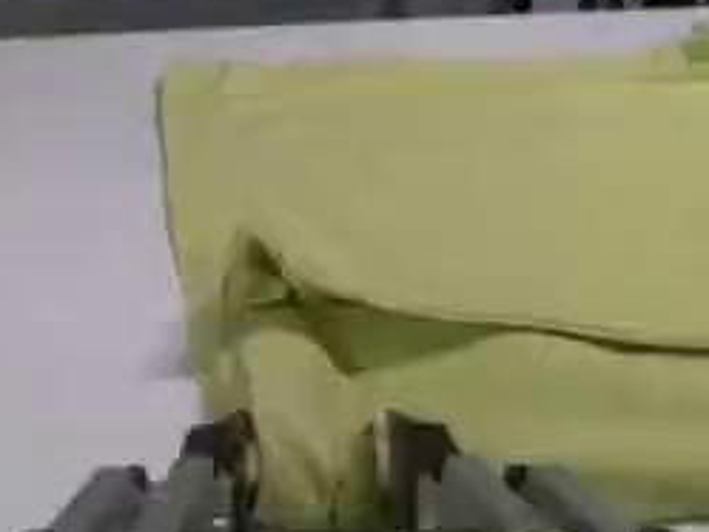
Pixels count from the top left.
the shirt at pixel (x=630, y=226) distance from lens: 33.4 centimeters
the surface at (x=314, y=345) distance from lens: 25.4 centimeters
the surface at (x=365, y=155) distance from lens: 37.3 centimeters
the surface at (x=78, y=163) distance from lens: 36.1 centimeters
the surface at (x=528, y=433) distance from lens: 23.6 centimeters
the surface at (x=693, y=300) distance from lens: 29.3 centimeters
